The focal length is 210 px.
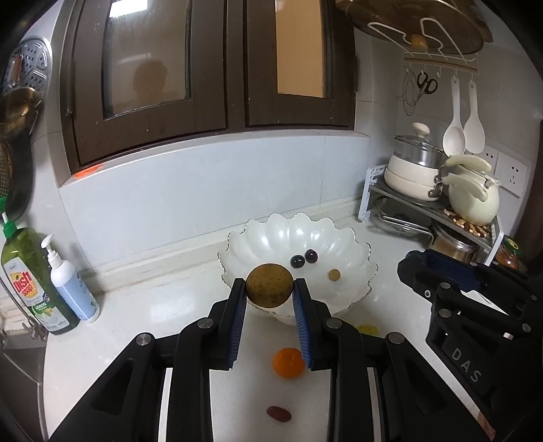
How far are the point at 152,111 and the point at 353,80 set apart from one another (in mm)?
553

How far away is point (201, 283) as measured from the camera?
399mm

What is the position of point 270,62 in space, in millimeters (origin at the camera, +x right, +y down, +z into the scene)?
(3, -387, 368)

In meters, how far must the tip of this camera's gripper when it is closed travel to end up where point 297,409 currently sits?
0.211

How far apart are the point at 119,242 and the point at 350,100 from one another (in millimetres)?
713

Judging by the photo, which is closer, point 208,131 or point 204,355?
point 204,355

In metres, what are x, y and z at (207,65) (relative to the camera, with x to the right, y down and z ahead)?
(-0.128, -0.341, 0.318)

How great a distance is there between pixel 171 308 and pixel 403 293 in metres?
0.459

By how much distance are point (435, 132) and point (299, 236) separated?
0.476 m

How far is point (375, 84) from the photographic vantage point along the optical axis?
1.454ft

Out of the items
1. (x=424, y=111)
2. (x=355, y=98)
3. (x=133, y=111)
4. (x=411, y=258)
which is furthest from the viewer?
(x=355, y=98)

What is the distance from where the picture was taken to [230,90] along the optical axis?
1.209 feet

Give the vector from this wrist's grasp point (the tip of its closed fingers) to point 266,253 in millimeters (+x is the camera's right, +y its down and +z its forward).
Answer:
(-6, 15, 325)

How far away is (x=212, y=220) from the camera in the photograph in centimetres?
43.1

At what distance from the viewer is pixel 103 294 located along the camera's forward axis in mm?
345

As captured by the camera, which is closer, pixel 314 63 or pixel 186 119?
pixel 186 119

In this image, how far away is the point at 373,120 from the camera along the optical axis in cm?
50.4

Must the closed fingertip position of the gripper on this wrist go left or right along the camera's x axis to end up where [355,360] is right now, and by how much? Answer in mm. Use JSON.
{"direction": "right", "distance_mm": 28}

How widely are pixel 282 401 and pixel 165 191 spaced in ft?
1.289

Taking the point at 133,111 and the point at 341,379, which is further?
the point at 133,111

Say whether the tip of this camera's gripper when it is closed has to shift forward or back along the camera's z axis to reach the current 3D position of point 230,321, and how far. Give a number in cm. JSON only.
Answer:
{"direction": "back", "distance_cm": 5.2}

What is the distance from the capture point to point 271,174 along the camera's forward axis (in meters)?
0.445

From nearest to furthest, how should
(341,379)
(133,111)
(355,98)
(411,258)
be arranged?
(341,379) → (411,258) → (133,111) → (355,98)

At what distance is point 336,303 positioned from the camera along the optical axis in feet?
1.091

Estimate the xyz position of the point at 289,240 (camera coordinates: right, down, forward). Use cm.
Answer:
(4.6, 2.3, 47.6)

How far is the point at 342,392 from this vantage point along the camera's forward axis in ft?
0.139

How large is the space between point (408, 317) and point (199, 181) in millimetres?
476
